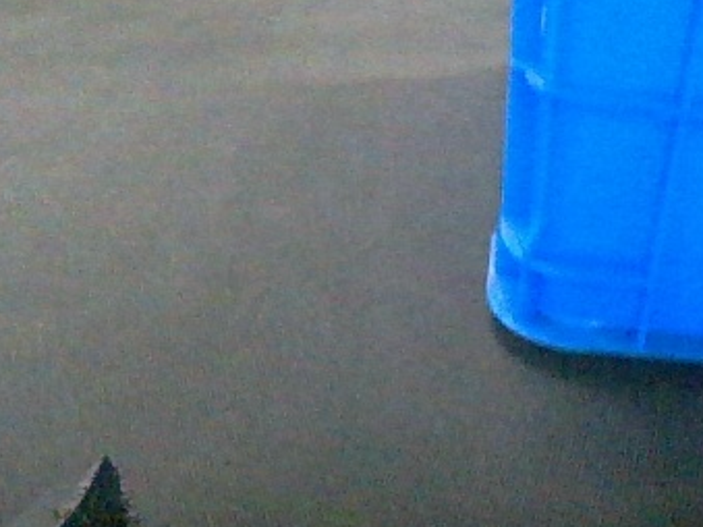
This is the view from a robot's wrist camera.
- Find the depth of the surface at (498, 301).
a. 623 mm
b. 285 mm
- b. 285 mm
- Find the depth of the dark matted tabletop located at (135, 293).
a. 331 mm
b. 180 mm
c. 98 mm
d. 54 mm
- a. 331 mm
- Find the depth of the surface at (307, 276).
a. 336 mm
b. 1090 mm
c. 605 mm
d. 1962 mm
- a. 336 mm
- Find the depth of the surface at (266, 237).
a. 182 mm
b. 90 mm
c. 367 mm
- c. 367 mm
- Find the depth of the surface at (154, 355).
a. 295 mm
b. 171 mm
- a. 295 mm
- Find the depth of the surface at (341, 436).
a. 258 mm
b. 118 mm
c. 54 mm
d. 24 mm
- a. 258 mm
